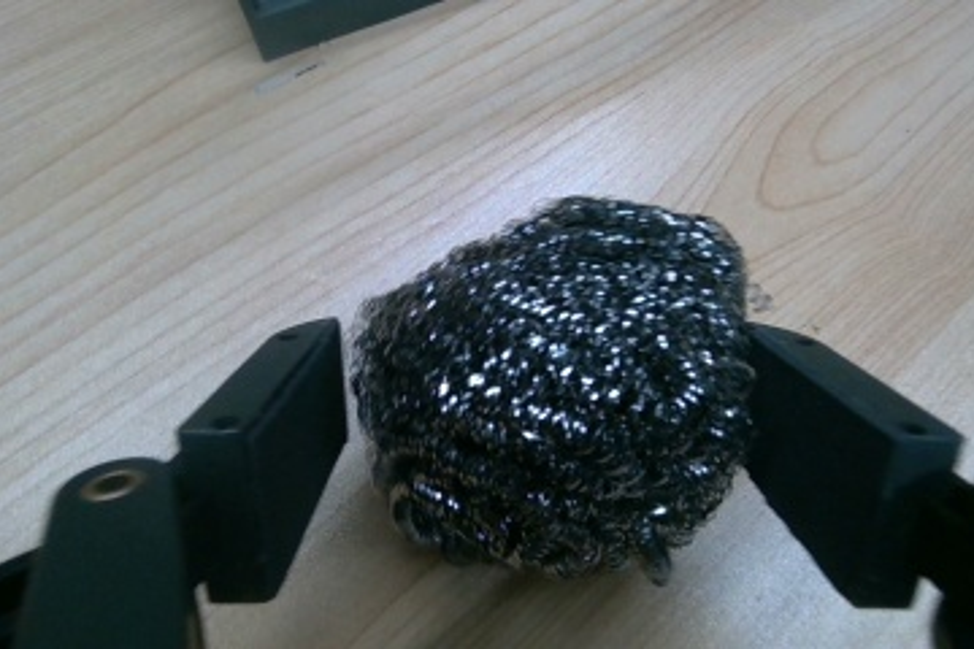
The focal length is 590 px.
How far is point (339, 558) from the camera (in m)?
0.109
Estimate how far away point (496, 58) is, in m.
0.161
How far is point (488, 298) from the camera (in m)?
0.076
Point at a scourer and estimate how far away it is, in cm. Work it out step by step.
Position in the image: (555, 371)
Edges: (353, 375), (744, 397)
Span in the image = sqrt((744 - 353)**2 + (397 - 375)**2) = 392 px
Actual span ~ 5.1 cm
Depth = focal length * actual span / span in the image = 590 * 5.1 / 392 = 7.7 cm
